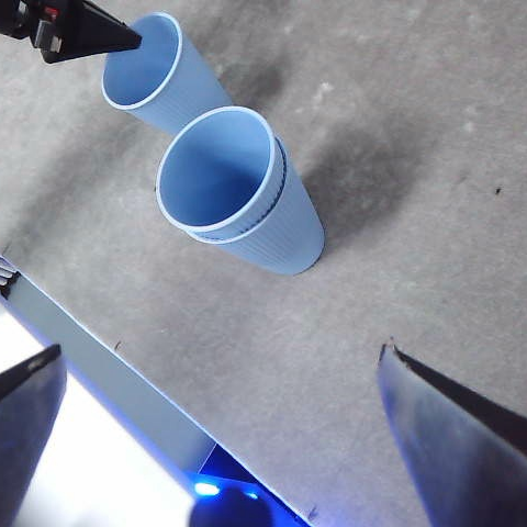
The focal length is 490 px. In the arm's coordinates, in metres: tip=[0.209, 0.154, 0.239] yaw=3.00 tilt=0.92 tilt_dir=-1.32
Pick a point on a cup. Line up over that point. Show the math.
Cup: at (137, 85)
Where the gripper would land: (378, 445)
Gap right in the image ~ -0.154 m
Gap up in the image ~ 0.293 m
Image right, in the arm's axes = (cos(yaw), sin(yaw)) = (cos(3.00), sin(3.00)) = (-0.990, 0.141)
Image up, in the arm's axes = (-sin(yaw), cos(yaw)) = (-0.141, -0.990)
Move = gap right * image right + gap up * image up = -0.154 * (-0.990, 0.141) + 0.293 * (-0.141, -0.990) = (0.111, -0.312) m
Goal = tip + move = (0.209, 0.154) + (0.111, -0.312) = (0.320, -0.158) m
Length of the move = sqrt(0.111**2 + (-0.312)**2) = 0.331 m
Already lined up (within 0.02 m)? 0.331 >= 0.02, so no
